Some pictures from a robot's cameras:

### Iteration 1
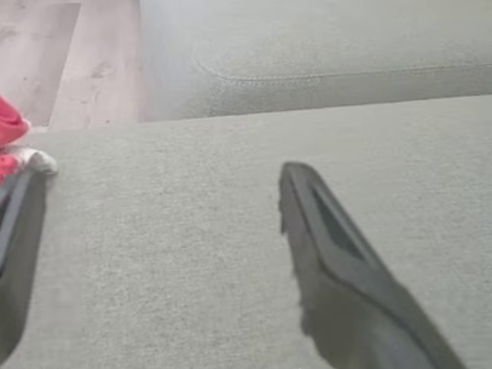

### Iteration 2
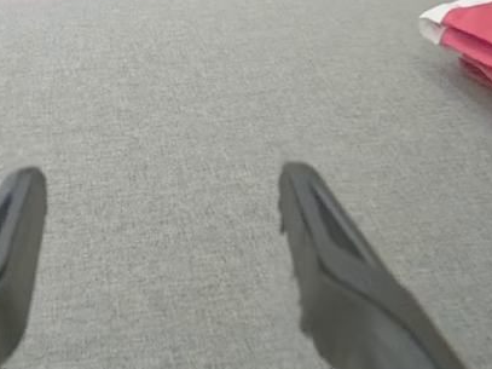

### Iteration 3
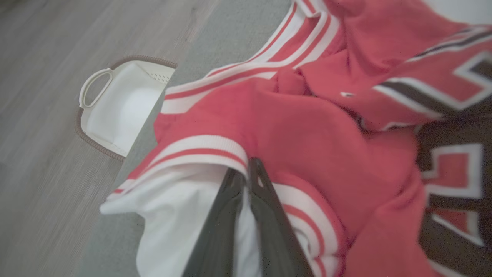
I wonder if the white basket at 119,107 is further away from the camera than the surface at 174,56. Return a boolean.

false

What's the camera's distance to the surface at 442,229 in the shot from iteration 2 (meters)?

0.258

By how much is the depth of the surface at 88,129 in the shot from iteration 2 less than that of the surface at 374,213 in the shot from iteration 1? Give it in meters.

0.084

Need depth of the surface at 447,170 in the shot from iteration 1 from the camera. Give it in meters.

0.415

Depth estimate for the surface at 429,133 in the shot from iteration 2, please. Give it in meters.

0.303

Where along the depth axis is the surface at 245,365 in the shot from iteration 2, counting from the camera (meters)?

0.206

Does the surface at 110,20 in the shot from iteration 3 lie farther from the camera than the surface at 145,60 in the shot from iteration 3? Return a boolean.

true

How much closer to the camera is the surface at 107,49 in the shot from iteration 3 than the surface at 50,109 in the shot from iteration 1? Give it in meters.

0.730

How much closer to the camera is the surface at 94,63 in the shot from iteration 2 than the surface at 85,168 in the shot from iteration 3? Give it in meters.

0.219

